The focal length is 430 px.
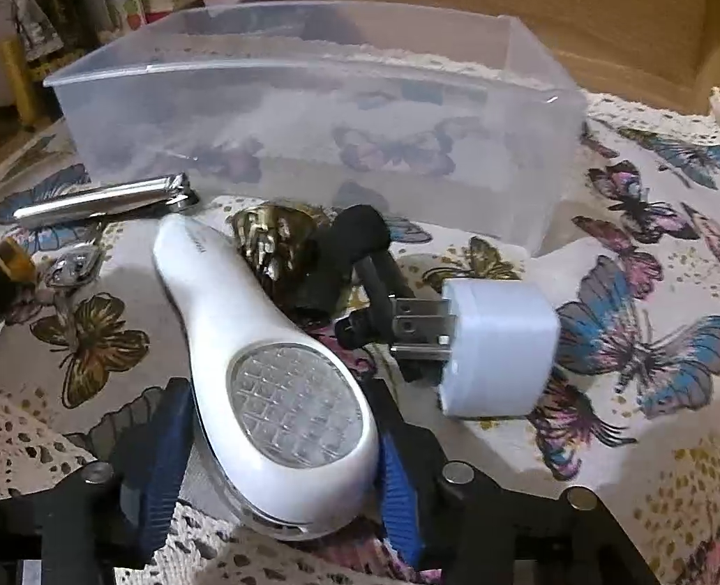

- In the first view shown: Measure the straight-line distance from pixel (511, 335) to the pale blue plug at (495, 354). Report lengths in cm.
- 0.6 cm
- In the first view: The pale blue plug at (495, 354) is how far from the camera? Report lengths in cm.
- 10.7 cm
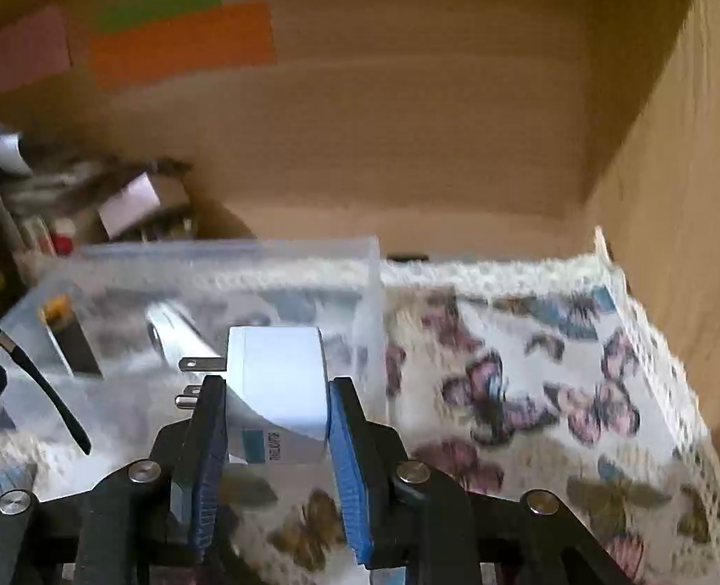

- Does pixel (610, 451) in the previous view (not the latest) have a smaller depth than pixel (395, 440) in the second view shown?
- no
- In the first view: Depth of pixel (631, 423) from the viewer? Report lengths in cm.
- 12.4 cm
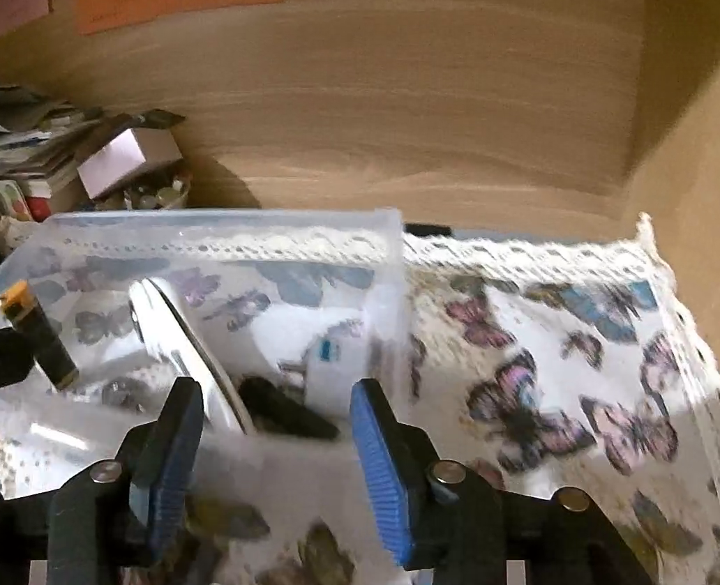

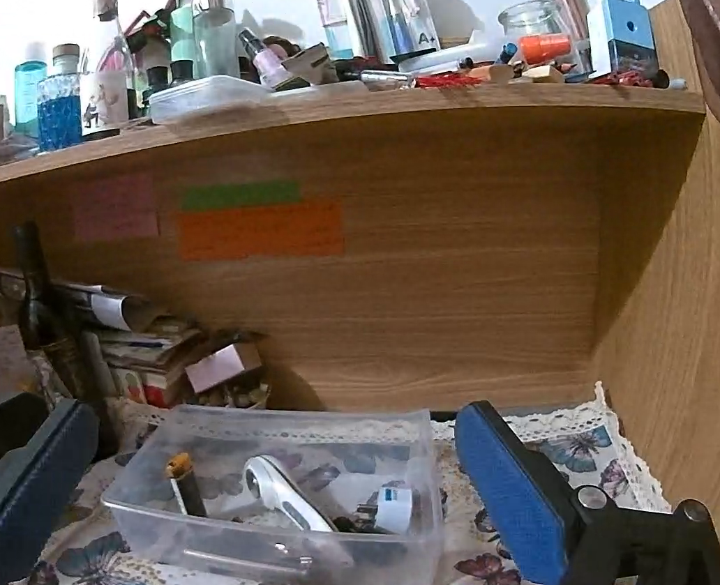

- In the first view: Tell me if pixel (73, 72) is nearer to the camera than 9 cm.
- no
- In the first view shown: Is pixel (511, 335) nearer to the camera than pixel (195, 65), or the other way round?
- pixel (511, 335)
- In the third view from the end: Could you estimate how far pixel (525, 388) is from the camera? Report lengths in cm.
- 27.8 cm
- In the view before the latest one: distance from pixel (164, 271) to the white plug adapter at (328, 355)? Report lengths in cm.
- 18.2 cm
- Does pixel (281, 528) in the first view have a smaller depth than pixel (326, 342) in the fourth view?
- yes
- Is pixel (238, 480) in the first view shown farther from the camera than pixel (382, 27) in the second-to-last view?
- no
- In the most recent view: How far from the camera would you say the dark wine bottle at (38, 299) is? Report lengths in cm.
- 35.6 cm
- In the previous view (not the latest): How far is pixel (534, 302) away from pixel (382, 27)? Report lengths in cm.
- 23.8 cm
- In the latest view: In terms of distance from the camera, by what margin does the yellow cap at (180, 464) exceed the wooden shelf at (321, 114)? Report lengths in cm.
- 5.2 cm
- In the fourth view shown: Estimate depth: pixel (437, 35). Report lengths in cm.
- 39.3 cm
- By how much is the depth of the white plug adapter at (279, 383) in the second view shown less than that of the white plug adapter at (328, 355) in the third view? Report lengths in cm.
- 9.5 cm
